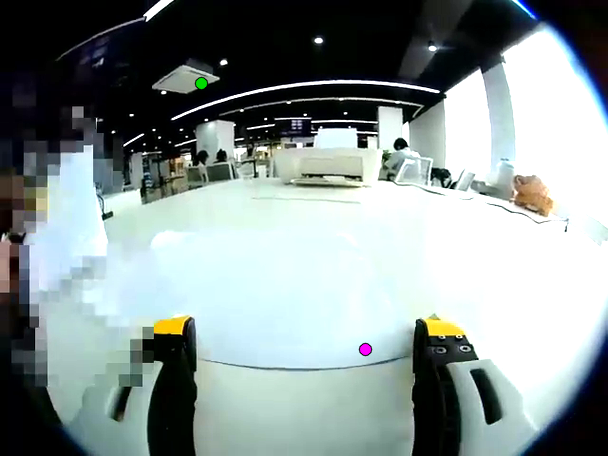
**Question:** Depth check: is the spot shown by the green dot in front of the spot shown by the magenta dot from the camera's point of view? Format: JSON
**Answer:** {"value": false}

